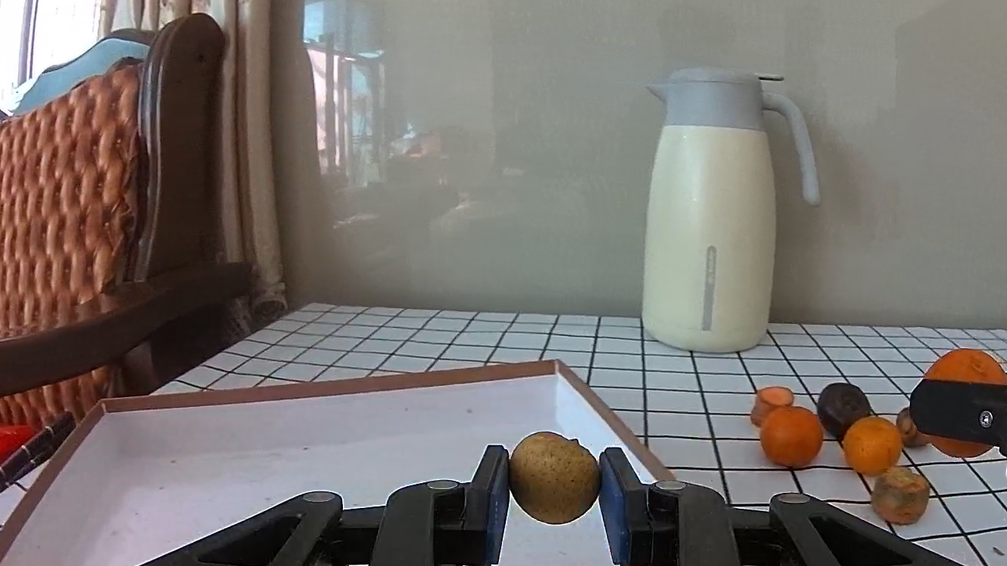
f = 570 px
- larger camera distance the yellowish-brown round fruit near 553,472 or the shallow white cardboard box: shallow white cardboard box
- 3D distance between the shallow white cardboard box near 160,472 and the small yellow-brown fruit near 901,490 (metres): 0.45
- the cream thermos jug distance from viewpoint (metres): 0.49
